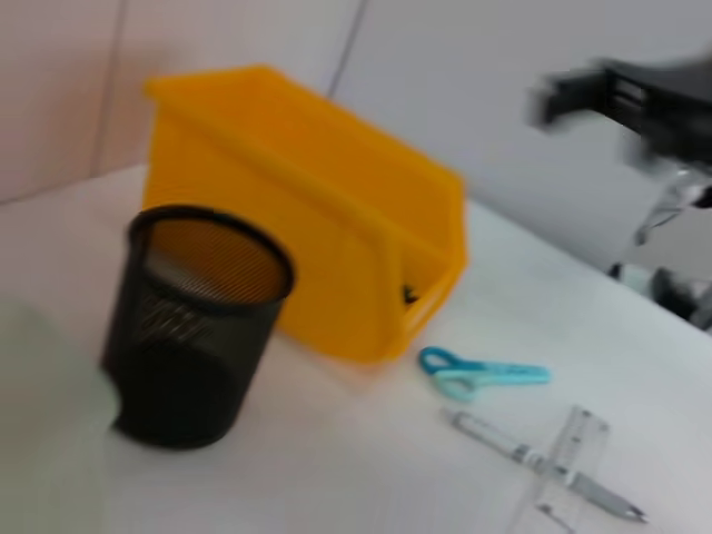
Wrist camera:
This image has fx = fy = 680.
(1) Are the camera and the spot at pixel (174, 482) separated by more than 9 inches? Reply YES or NO.
Solution: YES
(2) Tell me the depth offset from the holder at (195, 323) to the spot at pixel (343, 362).
Solution: 6.2 inches
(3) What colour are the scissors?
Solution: Blue and light turquoise.
(4) Not the pixel distance, the real one: how far is the holder at (195, 323) from the spot at pixel (174, 482)?
Solution: 3.5 inches
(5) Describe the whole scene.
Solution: A slightly blurry, tilted view shows a white surface with a large yellow-orange bin and a black mesh cup beside it. A pair of scissors, a pen and a clear ruler lie in front of the bin. Blurred dark objects are visible at the right edge, and a pale shape fills the lower left corner.
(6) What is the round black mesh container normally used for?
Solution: Holding pens and pencils.
